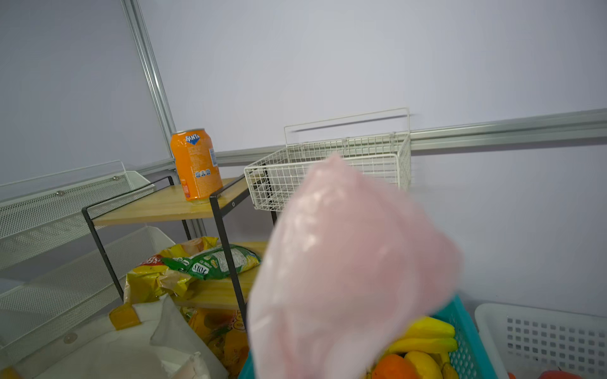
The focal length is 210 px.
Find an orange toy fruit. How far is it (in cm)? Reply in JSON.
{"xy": [393, 367], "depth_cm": 33.3}
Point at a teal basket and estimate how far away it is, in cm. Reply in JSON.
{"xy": [471, 362], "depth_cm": 30.9}
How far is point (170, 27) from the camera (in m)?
0.608
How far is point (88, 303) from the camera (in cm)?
46.5
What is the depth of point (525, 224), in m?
0.356
